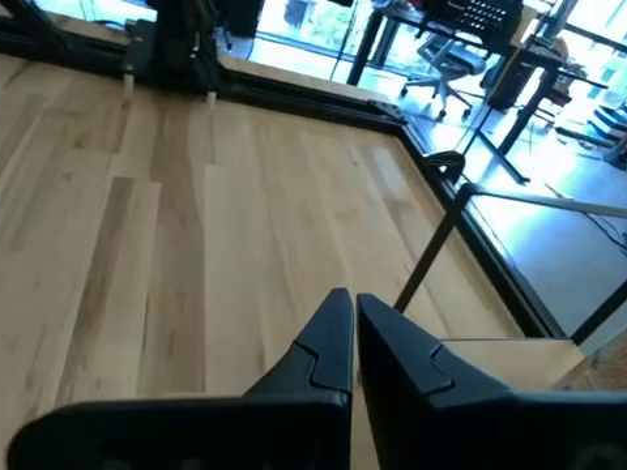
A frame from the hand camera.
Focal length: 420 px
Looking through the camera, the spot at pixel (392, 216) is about 527 mm away.
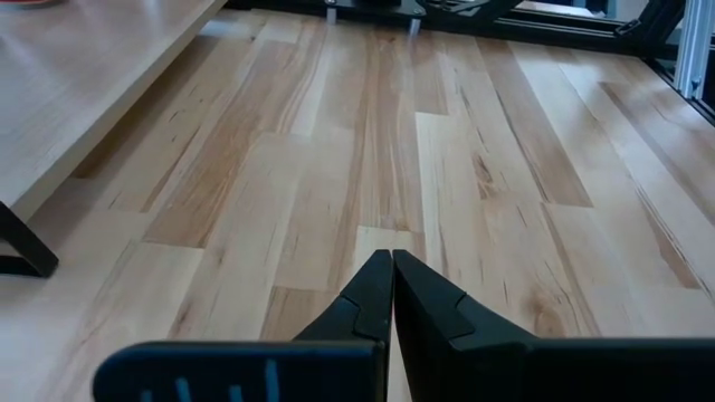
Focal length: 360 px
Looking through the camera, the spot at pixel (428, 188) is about 265 mm away.
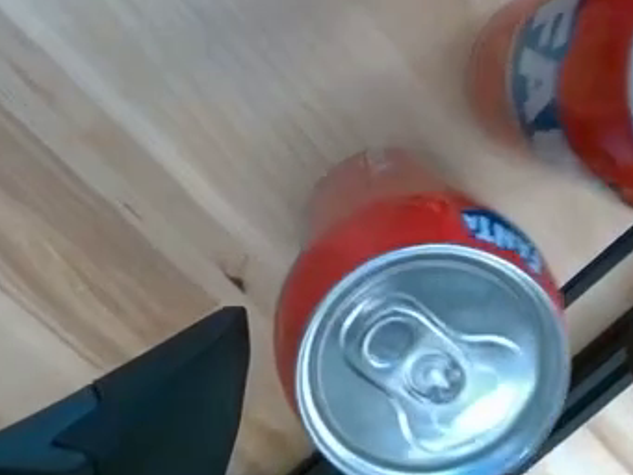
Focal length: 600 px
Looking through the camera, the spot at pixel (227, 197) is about 283 mm away.
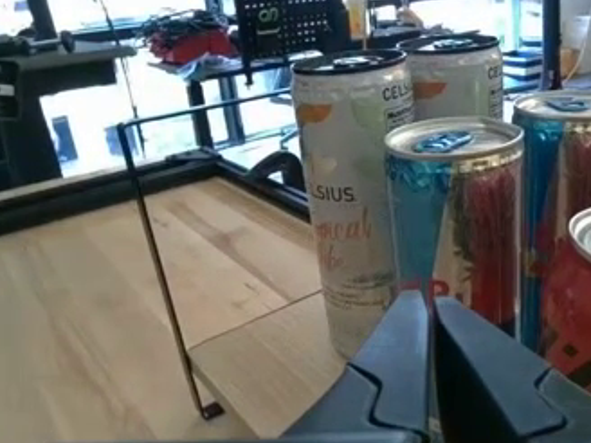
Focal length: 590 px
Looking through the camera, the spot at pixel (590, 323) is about 134 mm away.
